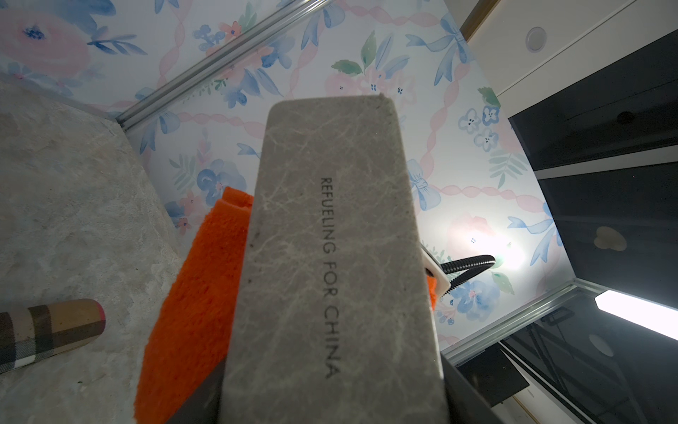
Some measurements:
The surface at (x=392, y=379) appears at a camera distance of 6.8cm.
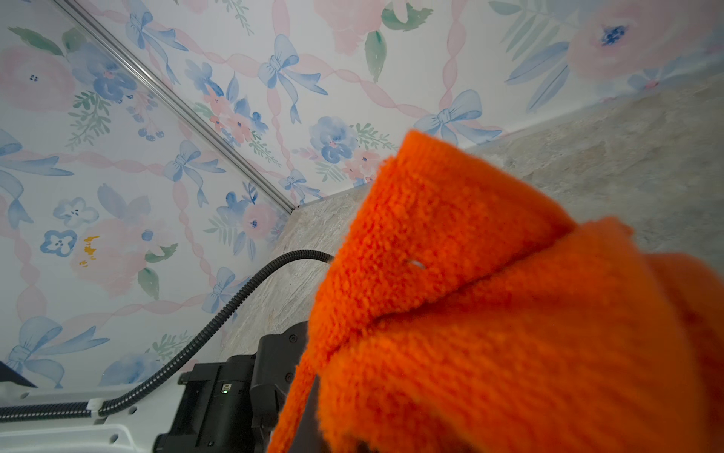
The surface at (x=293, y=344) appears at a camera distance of 20.0cm.
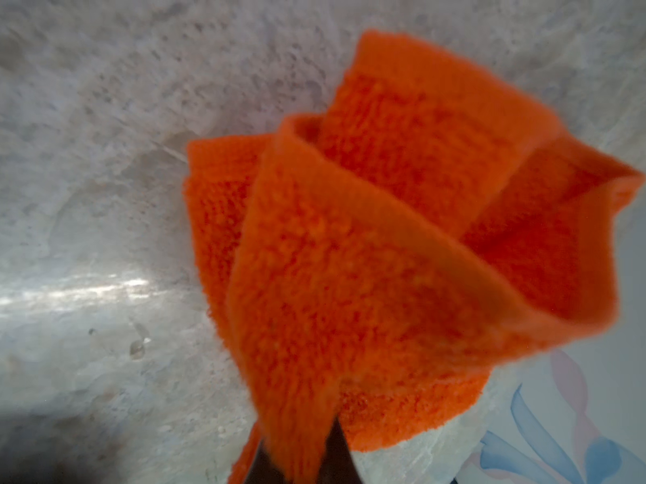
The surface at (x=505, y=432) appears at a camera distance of 32.6cm.
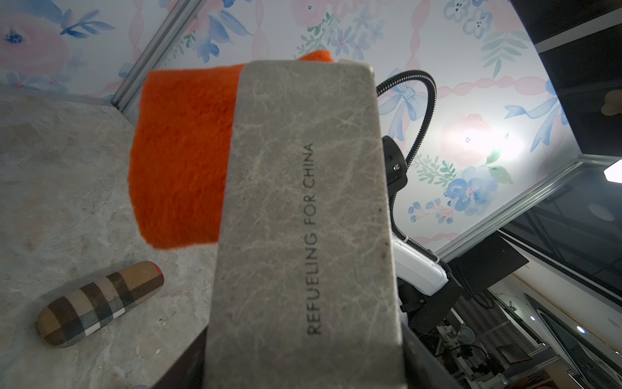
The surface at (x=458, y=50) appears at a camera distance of 57.1cm.
